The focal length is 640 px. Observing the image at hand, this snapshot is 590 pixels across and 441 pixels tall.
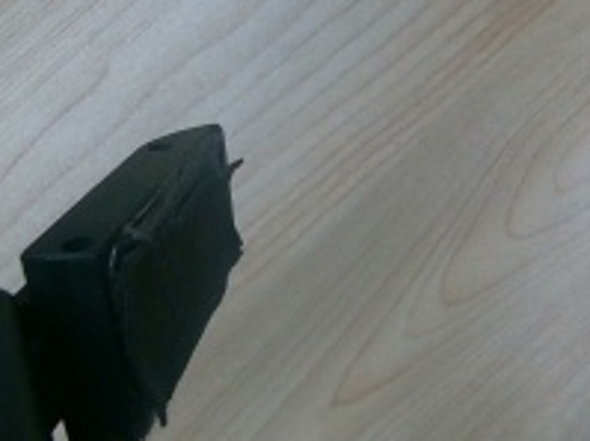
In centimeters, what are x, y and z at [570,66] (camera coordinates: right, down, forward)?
(9.0, -5.1, 19.6)

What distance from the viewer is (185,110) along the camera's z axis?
0.216 m

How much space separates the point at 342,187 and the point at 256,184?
1.08 inches

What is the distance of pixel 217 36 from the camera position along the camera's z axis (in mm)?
215

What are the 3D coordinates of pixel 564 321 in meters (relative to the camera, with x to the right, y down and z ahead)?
(0.085, 0.032, 0.194)

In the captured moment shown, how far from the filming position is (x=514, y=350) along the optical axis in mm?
197

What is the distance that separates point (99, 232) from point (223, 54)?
0.482 feet

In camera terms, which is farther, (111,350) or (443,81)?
(443,81)

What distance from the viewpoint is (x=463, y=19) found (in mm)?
202

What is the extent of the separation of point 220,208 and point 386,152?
11.2 cm

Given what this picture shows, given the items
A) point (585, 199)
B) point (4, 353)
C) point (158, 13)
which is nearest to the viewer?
point (4, 353)

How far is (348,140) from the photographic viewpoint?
0.207 metres

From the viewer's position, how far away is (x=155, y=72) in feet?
0.714

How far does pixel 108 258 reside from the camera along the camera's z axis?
7.5cm

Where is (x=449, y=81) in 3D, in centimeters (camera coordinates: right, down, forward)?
(5.0, -4.5, 20.2)

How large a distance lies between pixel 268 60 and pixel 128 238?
14.5 centimetres

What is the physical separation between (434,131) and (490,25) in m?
0.041

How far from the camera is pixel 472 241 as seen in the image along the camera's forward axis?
0.200 metres

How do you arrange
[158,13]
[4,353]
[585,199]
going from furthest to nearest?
1. [158,13]
2. [585,199]
3. [4,353]

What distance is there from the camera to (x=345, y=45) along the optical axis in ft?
0.684

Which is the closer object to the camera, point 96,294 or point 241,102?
point 96,294

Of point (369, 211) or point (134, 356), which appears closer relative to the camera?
point (134, 356)

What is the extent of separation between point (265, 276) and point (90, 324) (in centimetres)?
13.4
